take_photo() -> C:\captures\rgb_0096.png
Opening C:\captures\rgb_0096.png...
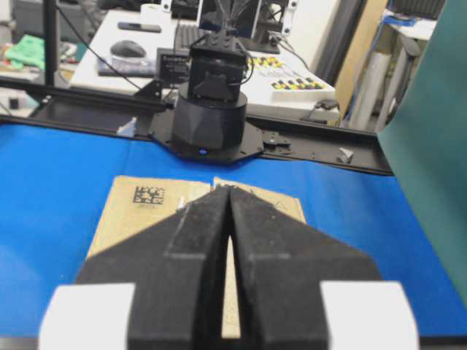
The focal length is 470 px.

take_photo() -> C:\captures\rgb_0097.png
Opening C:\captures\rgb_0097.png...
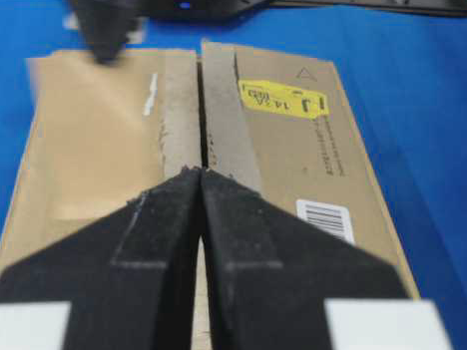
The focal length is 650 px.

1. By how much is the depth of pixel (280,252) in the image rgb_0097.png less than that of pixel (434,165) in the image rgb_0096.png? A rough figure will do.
65 cm.
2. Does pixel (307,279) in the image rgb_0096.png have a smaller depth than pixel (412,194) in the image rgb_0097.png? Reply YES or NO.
YES.
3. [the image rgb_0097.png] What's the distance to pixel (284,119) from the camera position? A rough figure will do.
42 cm.
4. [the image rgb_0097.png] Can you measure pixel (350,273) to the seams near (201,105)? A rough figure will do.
35 cm.
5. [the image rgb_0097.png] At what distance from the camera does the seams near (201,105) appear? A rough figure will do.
43 cm.
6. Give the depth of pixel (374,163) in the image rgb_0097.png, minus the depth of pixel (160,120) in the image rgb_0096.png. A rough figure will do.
-29 cm.
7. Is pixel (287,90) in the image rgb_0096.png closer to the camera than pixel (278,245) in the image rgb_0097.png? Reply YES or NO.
NO.
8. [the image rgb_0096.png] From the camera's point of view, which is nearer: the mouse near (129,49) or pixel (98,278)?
Pixel (98,278).
